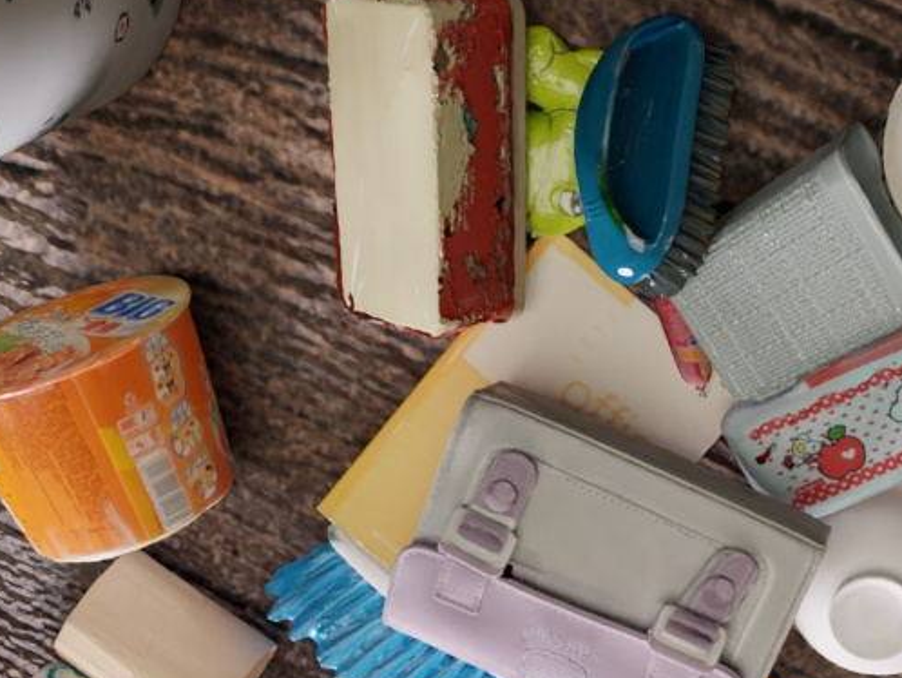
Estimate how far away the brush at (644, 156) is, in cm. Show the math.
Opposite edges: (673, 14), (633, 291)
Physical span parallel to the image plane ≈ 13.4 cm
Apparent span = √((673 - 633)² + (291 - 14)²) = 280 px
Focal length ≈ 1660 px
Distance = focal length × physical span / apparent span = 1660 × 13.4 / 280 = 79.4 cm
